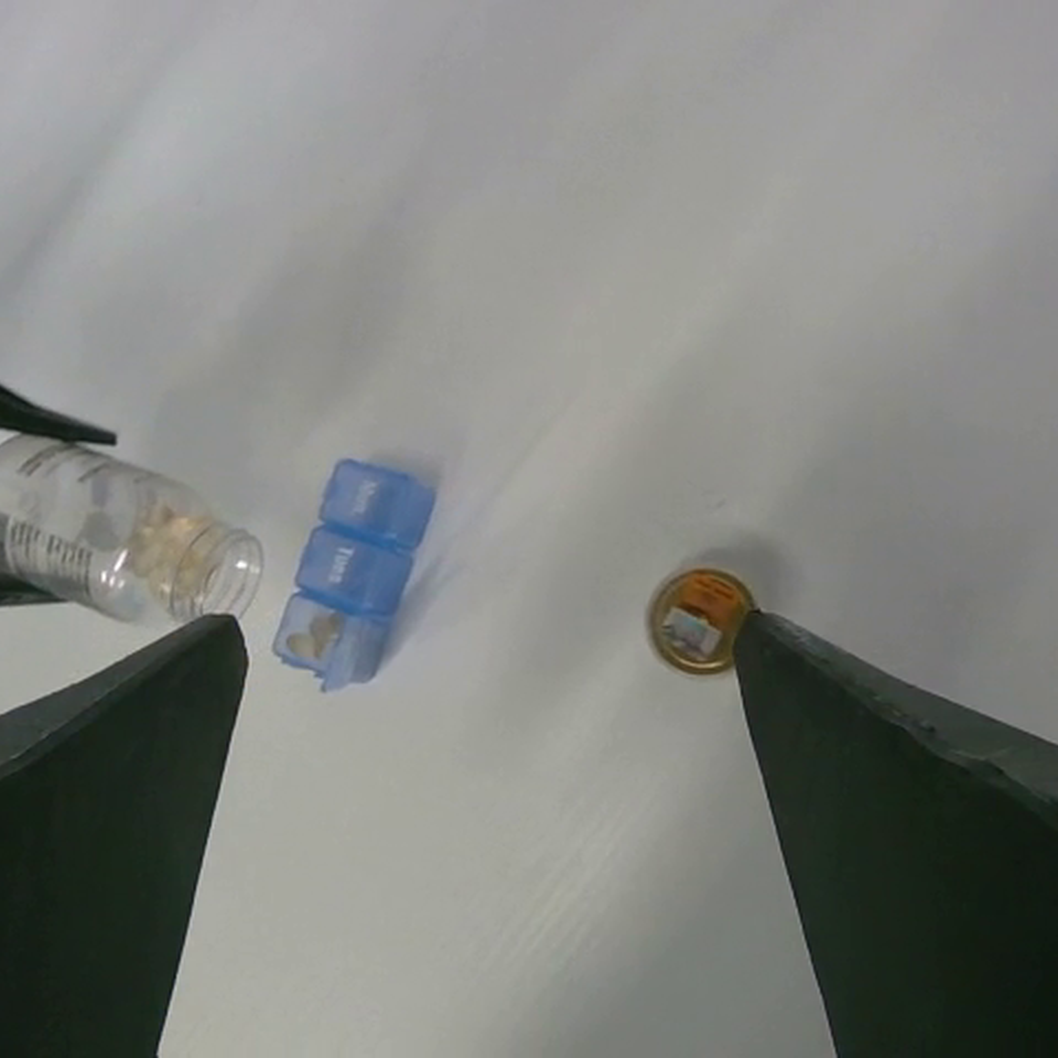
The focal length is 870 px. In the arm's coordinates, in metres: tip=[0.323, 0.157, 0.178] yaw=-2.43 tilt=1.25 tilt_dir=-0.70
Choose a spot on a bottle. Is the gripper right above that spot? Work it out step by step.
Bottle: pixel (91, 527)
Going straight down, the gripper lands at: (692, 724)
Error right in the picture ≈ -0.163 m
Error up in the picture ≈ 0.057 m
Picture right, in the arm's axes = (cos(yaw), sin(yaw)) = (cos(-2.43), sin(-2.43)) = (-0.757, -0.653)
Picture up, in the arm's axes = (-sin(yaw), cos(yaw)) = (0.653, -0.757)
Move = error right × picture right + error up × picture up = -0.163 × (-0.757, -0.653) + 0.057 × (0.653, -0.757) = (0.161, 0.063) m
Goal = tip + move = (0.323, 0.157) + (0.161, 0.063) = (0.484, 0.220) m
Distance to move = √(0.161² + 0.063²) = 0.173 m
Lined up (within 0.02 m)? 0.173 ≥ 0.02, so no
